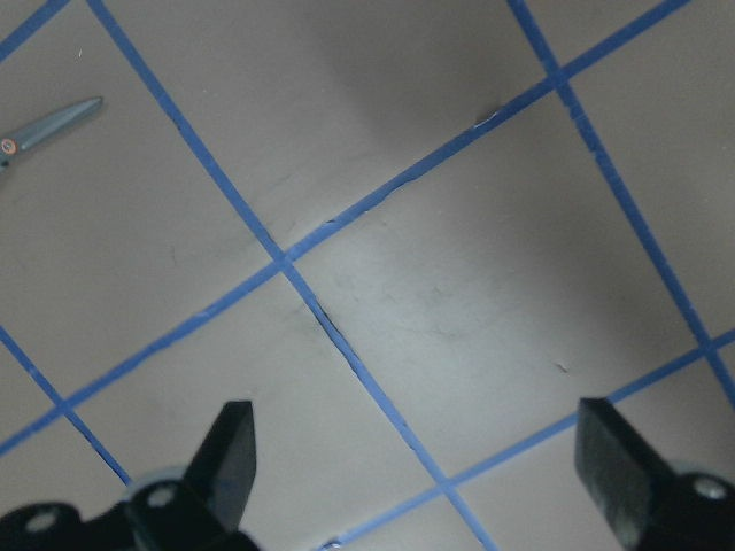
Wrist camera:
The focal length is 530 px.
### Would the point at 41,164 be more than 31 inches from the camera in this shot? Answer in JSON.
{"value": false}

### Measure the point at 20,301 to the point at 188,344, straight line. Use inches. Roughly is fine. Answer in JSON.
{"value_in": 6}

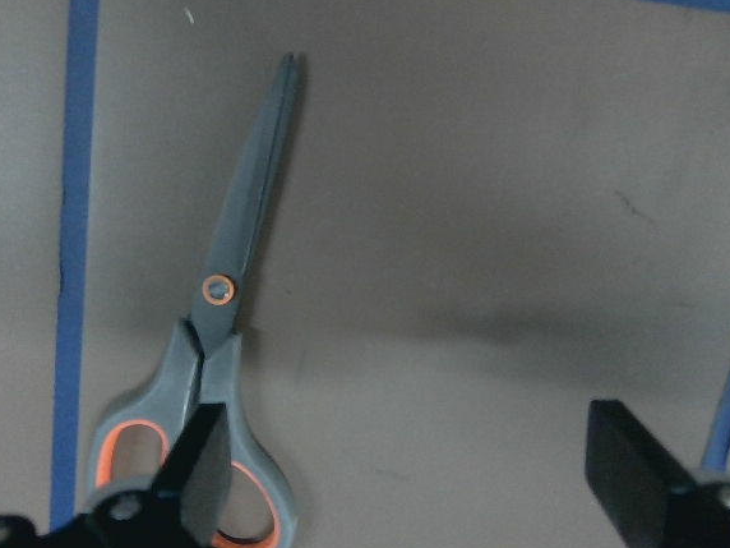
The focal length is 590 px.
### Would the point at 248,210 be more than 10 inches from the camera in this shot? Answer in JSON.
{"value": false}

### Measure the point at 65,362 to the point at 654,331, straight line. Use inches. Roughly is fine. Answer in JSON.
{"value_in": 8}

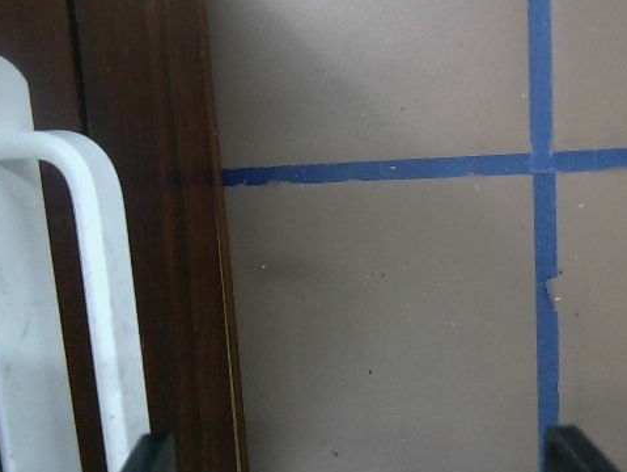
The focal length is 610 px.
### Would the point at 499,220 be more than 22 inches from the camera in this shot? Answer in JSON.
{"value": false}

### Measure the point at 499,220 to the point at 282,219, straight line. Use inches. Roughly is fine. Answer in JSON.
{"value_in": 4}

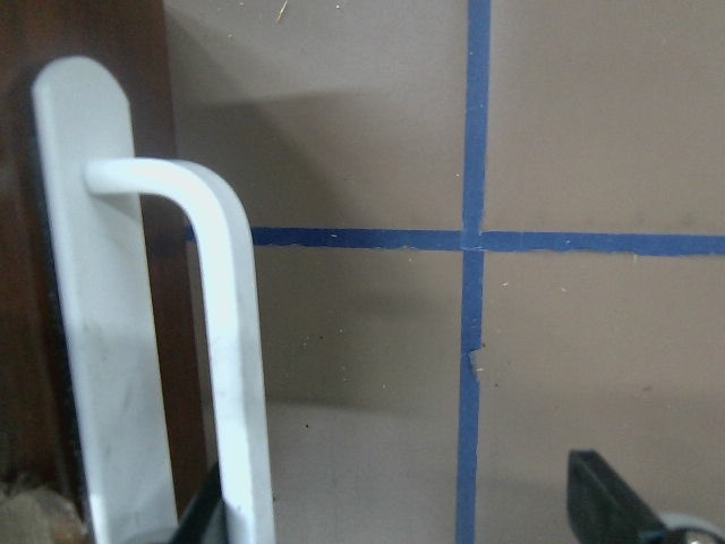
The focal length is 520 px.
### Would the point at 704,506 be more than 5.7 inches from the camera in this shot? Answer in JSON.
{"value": true}

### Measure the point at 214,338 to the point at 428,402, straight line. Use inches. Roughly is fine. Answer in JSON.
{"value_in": 7}

